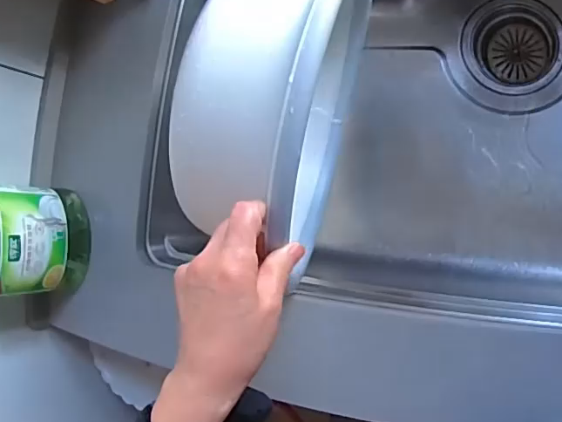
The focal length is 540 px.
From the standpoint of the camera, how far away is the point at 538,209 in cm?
60.2

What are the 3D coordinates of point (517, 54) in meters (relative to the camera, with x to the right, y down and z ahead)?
(0.327, -0.223, 0.681)

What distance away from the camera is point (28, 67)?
65.0 centimetres

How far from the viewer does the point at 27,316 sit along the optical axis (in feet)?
2.216

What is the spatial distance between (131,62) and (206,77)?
0.988ft

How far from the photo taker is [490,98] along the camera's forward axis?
25.05 inches

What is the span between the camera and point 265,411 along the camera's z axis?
14.78 inches

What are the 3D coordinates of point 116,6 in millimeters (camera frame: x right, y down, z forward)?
(-220, -244, 619)

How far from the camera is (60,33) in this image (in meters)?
0.655

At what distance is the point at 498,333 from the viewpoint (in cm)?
40.3

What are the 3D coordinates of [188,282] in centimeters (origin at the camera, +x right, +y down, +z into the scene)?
(-5.8, 4.3, 32.7)

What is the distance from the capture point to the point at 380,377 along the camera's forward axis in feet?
1.500

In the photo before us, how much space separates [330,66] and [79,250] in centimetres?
38.5

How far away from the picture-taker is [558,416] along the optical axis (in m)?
0.391
